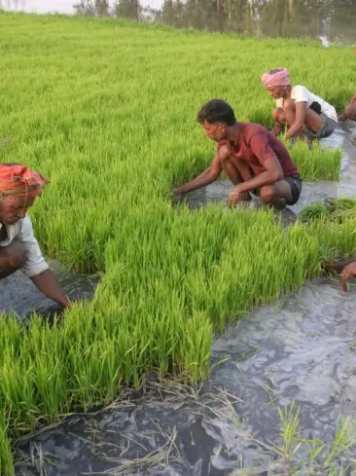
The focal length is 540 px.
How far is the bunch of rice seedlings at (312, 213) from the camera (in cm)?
386.1
